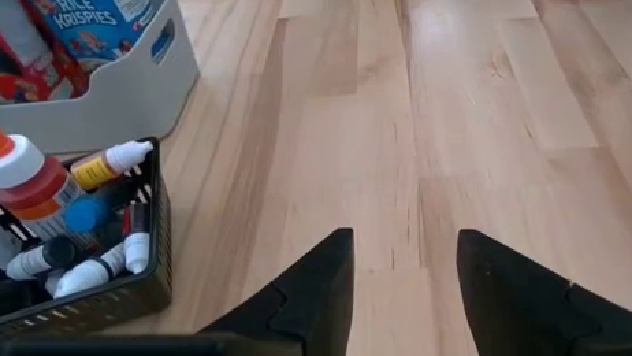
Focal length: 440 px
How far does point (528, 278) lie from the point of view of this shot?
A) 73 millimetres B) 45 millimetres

A

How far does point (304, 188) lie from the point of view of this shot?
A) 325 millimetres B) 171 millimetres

A

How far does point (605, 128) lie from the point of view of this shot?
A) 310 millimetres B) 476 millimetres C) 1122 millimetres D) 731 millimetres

A

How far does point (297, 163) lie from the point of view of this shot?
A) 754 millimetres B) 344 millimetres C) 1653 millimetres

B

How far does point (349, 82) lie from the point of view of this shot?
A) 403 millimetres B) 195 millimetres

A

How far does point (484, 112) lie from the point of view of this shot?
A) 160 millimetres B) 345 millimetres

B

